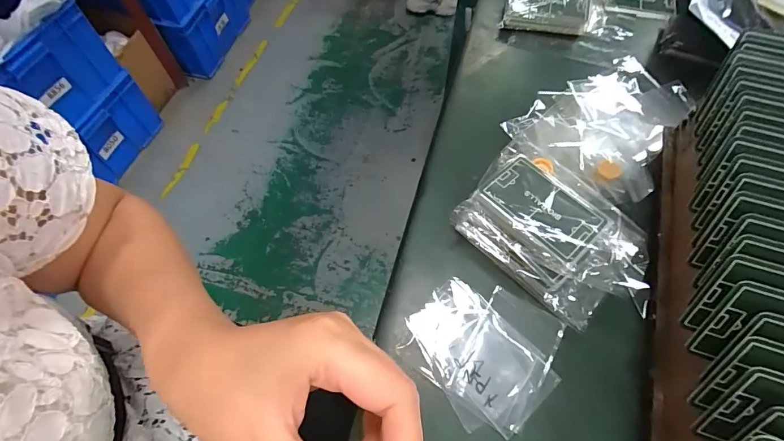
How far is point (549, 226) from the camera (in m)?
0.278
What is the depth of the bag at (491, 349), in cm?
28.3
